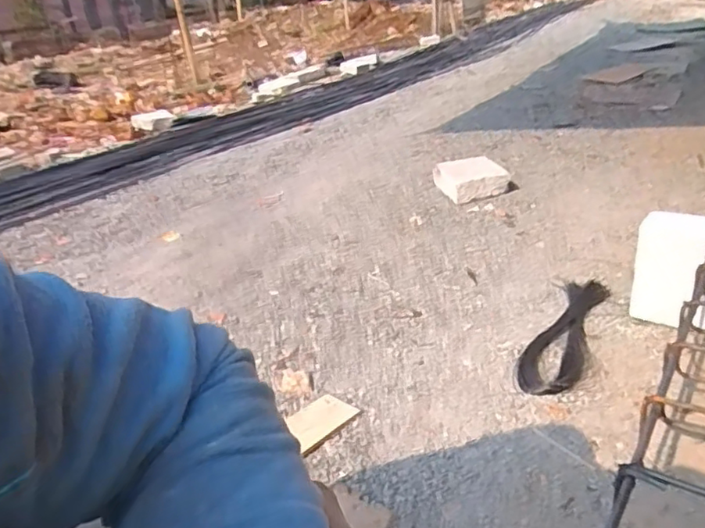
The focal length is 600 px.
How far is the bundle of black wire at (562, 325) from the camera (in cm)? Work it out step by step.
Edges: (601, 283), (530, 394)
Real span ≈ 26.1 cm
Span in the image = √((601 - 530)² + (394 - 283)²) = 132 px
Depth = focal length × real span / span in the image = 600 × 26.1 / 132 = 118.6 cm
